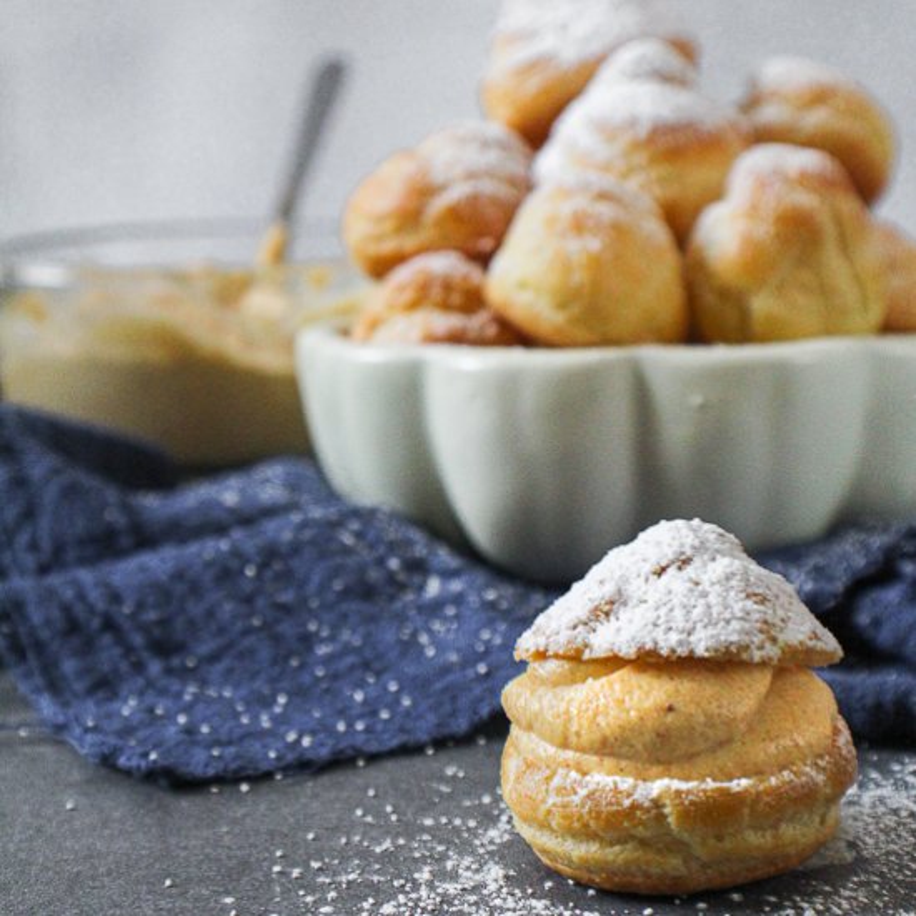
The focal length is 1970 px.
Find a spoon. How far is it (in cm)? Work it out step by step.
Position in the image: (302, 159)
Endpoints: (267, 267), (335, 57)
Size in the image = √((335 − 267)² + (267 − 57)²) = 221 px
Actual size ≈ 8.4 cm
Distance = focal length × actual size ÷ size in the image = 1970 × 8.4 ÷ 221 = 74.9 cm
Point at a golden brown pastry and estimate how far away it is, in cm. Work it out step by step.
Position in the image: (677, 721)
Endpoints: (650, 891), (706, 525)
Size in the image = √((706 − 650)² + (891 − 525)²) = 370 px
Actual size ≈ 6.2 cm
Distance = focal length × actual size ÷ size in the image = 1970 × 6.2 ÷ 370 = 33.0 cm
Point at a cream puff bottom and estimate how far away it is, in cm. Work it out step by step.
Position in the image: (687, 793)
Endpoints: (503, 790), (853, 773)
Size in the image = √((853 − 503)² + (790 − 773)²) = 350 px
Actual size ≈ 5.8 cm
Distance = focal length × actual size ÷ size in the image = 1970 × 5.8 ÷ 350 = 32.6 cm
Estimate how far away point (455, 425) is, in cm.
46.8
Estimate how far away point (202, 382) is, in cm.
64.0
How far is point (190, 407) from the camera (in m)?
0.644
